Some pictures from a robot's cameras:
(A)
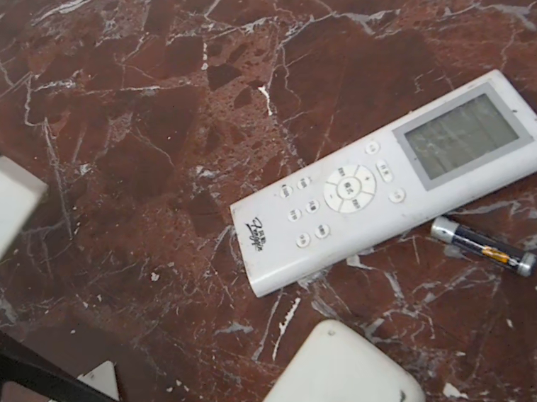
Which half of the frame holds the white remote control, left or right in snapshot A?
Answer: Right.
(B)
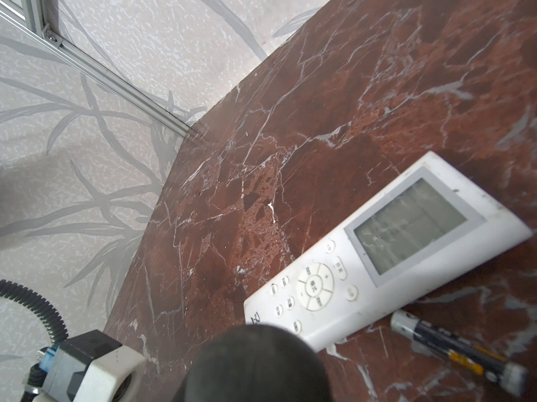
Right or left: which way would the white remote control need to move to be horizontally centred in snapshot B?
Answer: Left.
